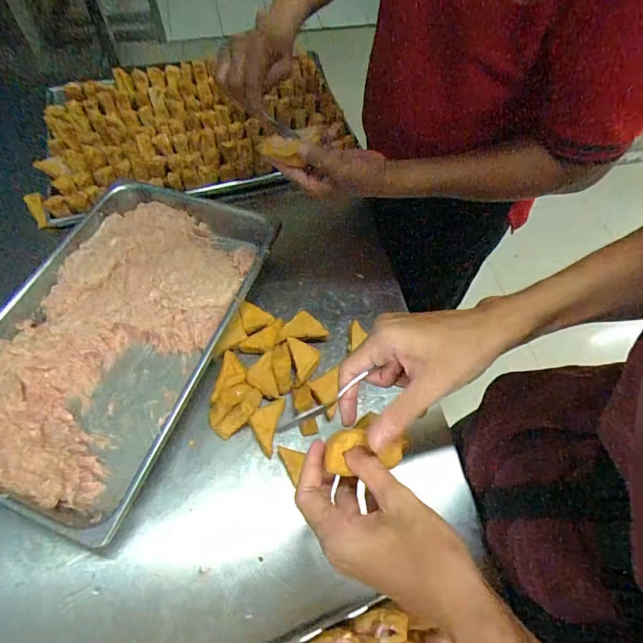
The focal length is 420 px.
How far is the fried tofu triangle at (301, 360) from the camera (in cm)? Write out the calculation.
Endpoints: (290, 337), (303, 383)
True span: about 7.3 cm
Span in the image = sqrt((303 - 290)^2 + (383 - 337)^2) = 48 px
Distance from the camera = focal length * true span / span in the image = 420 * 7.3 / 48 = 63.9 cm
